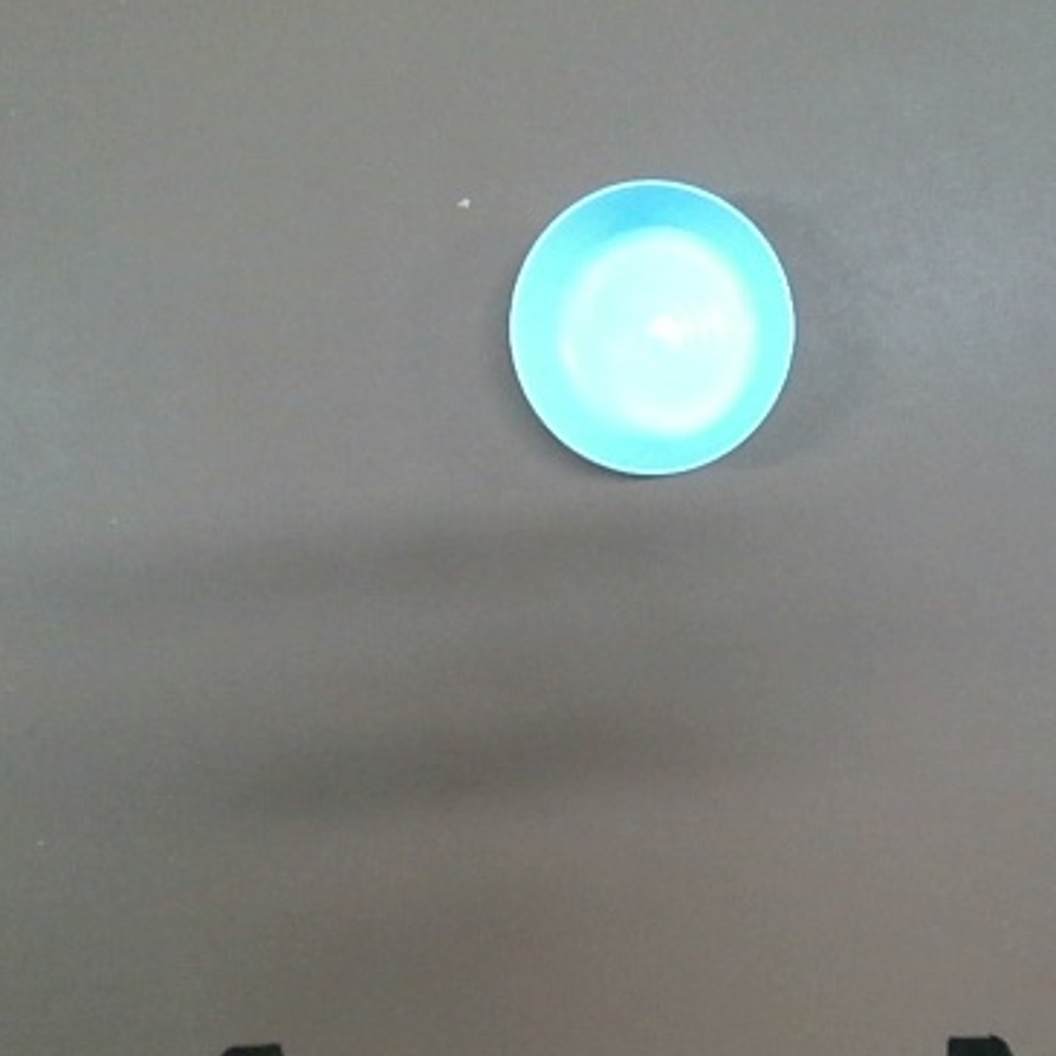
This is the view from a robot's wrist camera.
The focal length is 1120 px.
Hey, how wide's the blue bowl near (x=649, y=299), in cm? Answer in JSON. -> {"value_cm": 12.3}
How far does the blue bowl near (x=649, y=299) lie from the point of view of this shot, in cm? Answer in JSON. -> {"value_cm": 50.4}
